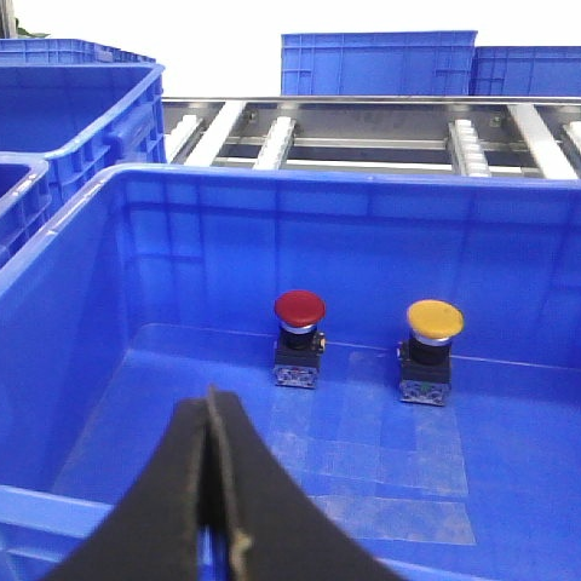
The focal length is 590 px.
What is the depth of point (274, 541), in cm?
6.8
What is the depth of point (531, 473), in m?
0.37
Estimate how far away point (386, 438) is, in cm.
40.5
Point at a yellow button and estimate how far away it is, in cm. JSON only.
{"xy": [436, 320], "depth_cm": 40.1}
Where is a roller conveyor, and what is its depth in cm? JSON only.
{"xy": [356, 128], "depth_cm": 88.9}
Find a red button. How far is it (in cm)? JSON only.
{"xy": [301, 310], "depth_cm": 42.1}
